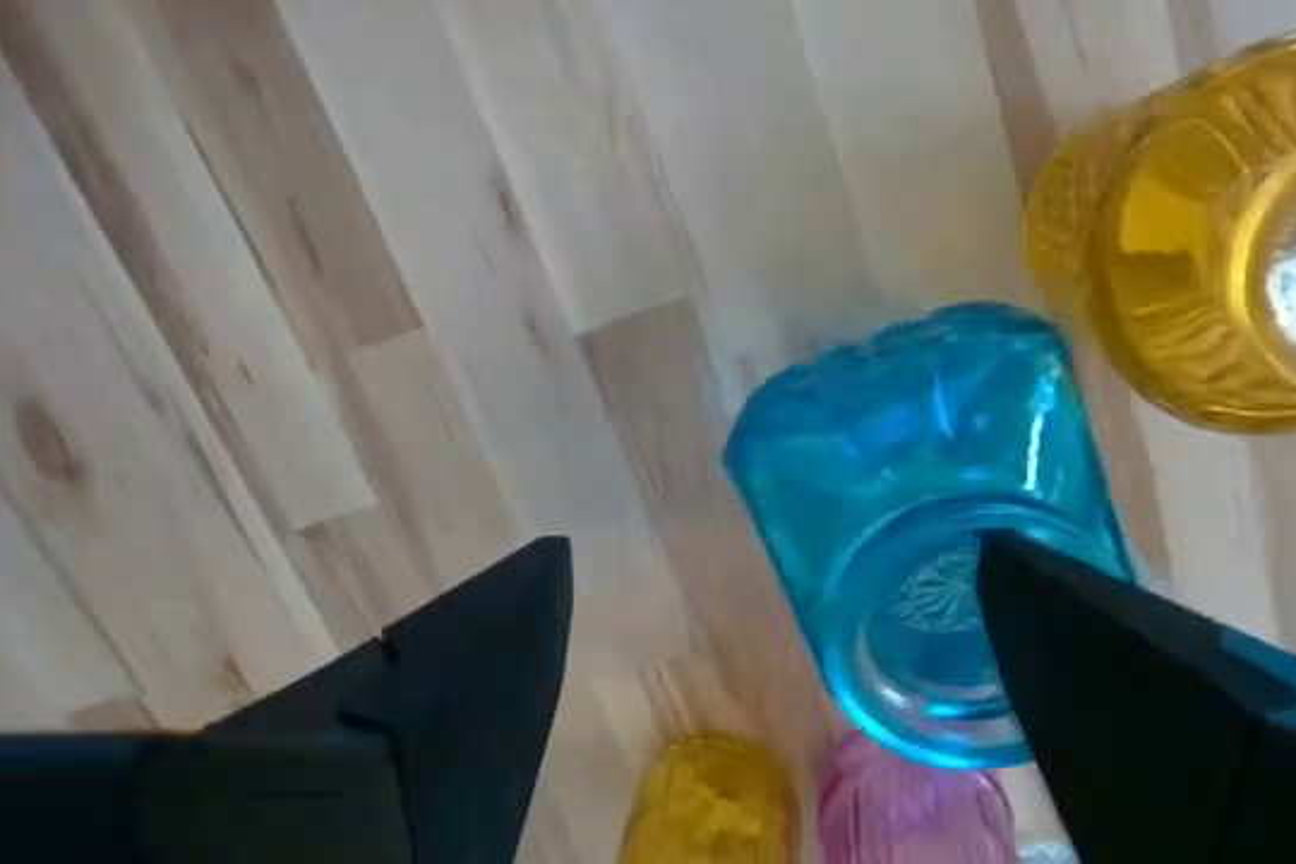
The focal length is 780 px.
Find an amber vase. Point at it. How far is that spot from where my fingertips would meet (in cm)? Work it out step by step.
Where the fingertips would meet: at (779, 563), depth ~ 10.9 cm
Amber vase: at (1266, 229), depth ~ 12.3 cm
Forward = object depth - fingertip depth = 12.3 - 10.9 = 1.4 cm
Right of the fingertips ~ 7.9 cm
Down from the fingertips ~ -5.1 cm
Straight-line distance = sqrt(forward**2 + right**2 + down**2) = sqrt(1.4**2 + 7.9**2 + (-5.1)**2) = 9.5 cm
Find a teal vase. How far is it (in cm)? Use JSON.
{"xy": [930, 565], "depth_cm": 11.9}
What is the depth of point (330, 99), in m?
0.224
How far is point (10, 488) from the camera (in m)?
0.280
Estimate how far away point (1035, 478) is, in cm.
12.7
